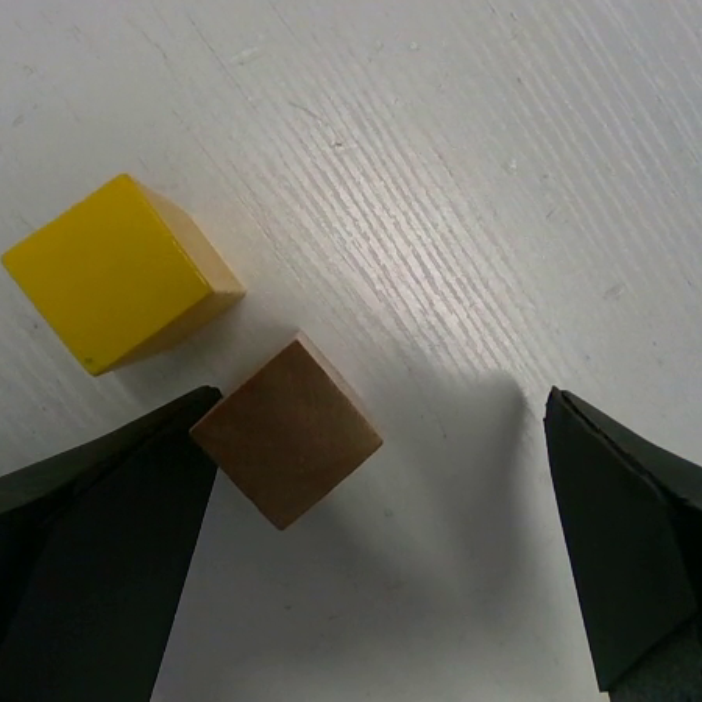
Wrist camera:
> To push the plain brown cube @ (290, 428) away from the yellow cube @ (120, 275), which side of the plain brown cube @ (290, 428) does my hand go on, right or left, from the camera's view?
left
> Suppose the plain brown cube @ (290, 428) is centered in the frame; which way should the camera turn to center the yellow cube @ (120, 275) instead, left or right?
left
